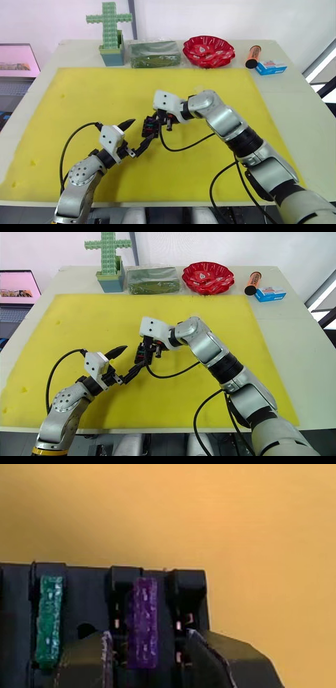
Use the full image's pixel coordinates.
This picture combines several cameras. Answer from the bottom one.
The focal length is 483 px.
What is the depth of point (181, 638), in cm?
12.4
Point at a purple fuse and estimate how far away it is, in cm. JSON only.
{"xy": [142, 622], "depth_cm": 11.7}
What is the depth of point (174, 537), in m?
0.152
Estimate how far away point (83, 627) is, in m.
0.127
